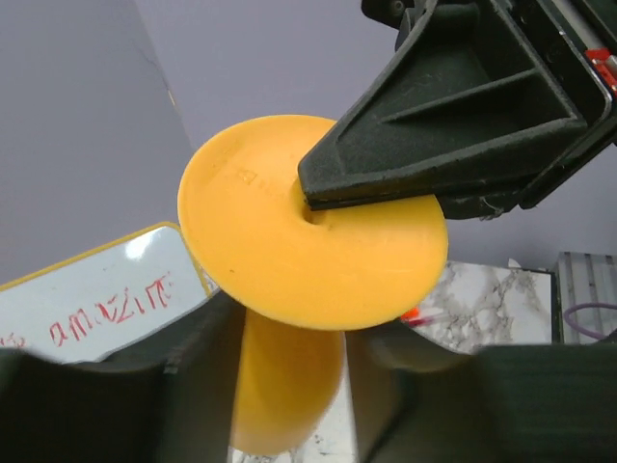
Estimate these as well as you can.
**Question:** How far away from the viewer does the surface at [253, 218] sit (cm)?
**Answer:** It's roughly 10.3 centimetres from the lens.

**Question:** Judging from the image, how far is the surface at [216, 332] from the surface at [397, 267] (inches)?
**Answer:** roughly 2.0 inches

